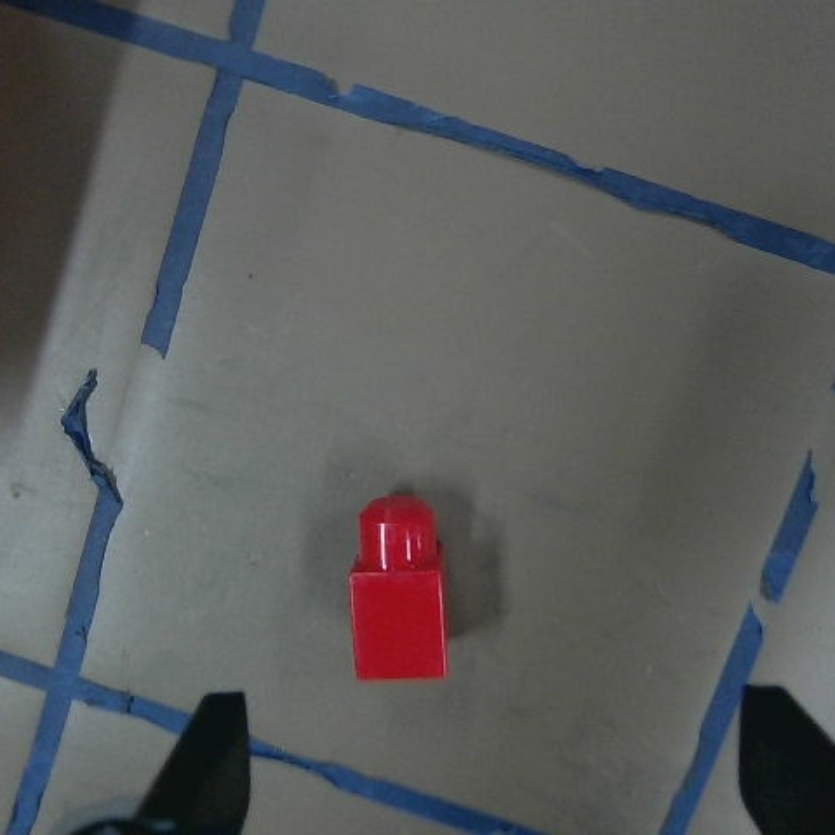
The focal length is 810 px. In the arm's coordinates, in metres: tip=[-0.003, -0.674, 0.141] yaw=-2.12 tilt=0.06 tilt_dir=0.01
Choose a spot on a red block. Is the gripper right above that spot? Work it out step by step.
Red block: at (397, 595)
Where the gripper would land: (475, 552)
Error right in the image ≈ -0.026 m
Error up in the image ≈ -0.008 m
Image right, in the arm's axes = (cos(yaw), sin(yaw)) = (cos(-2.12), sin(-2.12)) = (-0.522, -0.853)
Image up, in the arm's axes = (-sin(yaw), cos(yaw)) = (0.853, -0.522)
Move = error right · image right + error up · image up = -0.026 · (-0.522, -0.853) + (-0.008) · (0.853, -0.522) = (0.007, 0.026) m
New position = tip + move = (-0.003, -0.674) + (0.007, 0.026) = (0.004, -0.648) m
Length of the move = √(0.007² + 0.026²) = 0.027 m
Lined up (within 0.02 m)? 0.027 ≥ 0.02, so no
